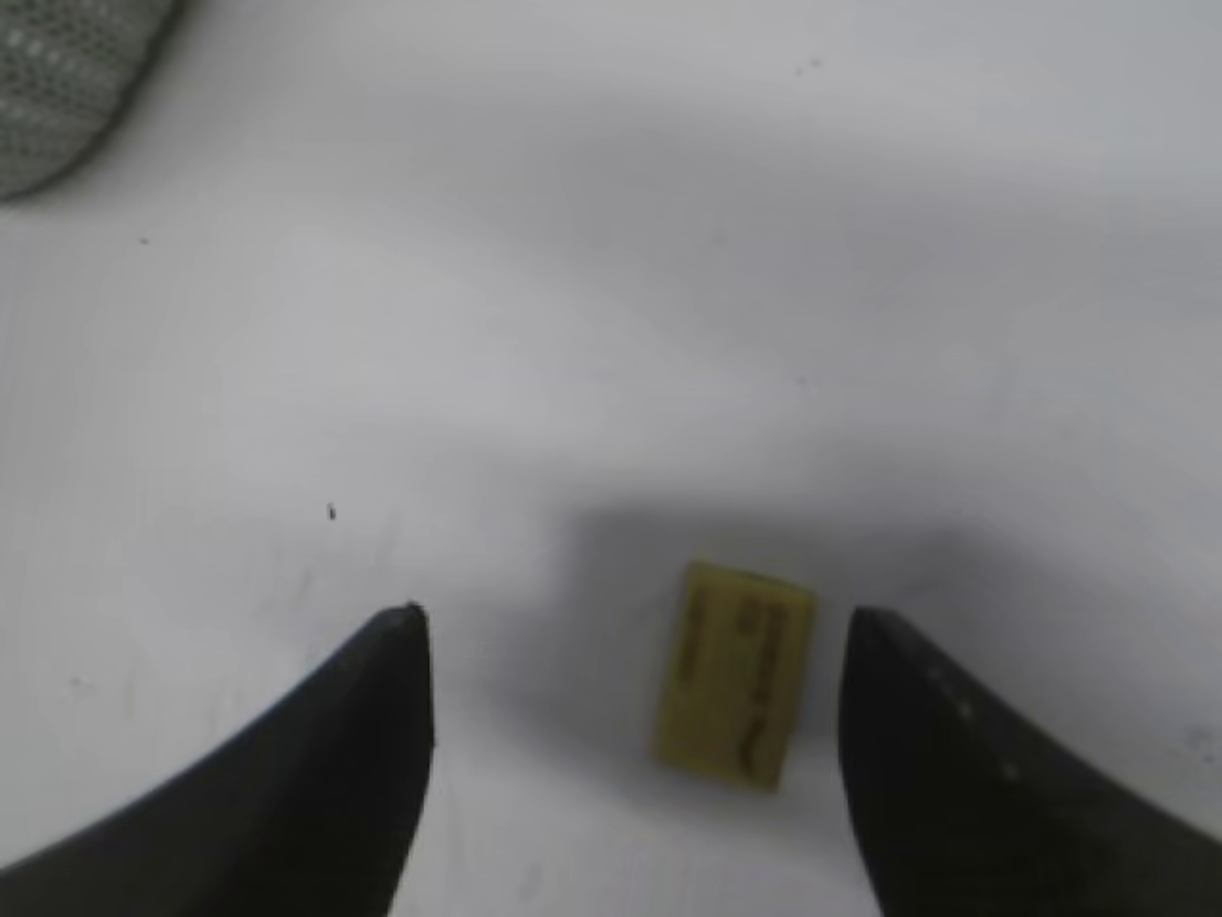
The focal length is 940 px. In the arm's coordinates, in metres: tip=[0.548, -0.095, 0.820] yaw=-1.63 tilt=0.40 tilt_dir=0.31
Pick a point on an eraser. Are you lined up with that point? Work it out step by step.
Eraser: pixel (736, 675)
Going straight down, the gripper lands at: (663, 634)
Offset right in the picture: about 0.012 m
Offset up in the picture: about -0.006 m
Picture right, in the arm's axes = (cos(yaw), sin(yaw)) = (cos(-1.63), sin(-1.63)) = (-0.059, -0.998)
Picture up, in the arm's axes = (-sin(yaw), cos(yaw)) = (0.998, -0.059)
Move = offset right * picture right + offset up * picture up = 0.012 * (-0.059, -0.998) + (-0.006) * (0.998, -0.059) = (-0.007, -0.012) m
New position = tip + move = (0.548, -0.095) + (-0.007, -0.012) = (0.541, -0.107) m
Length of the move = sqrt((-0.007)^2 + (-0.012)^2) = 0.014 m
Lined up (within 0.02 m)? 0.014 < 0.02, so yes
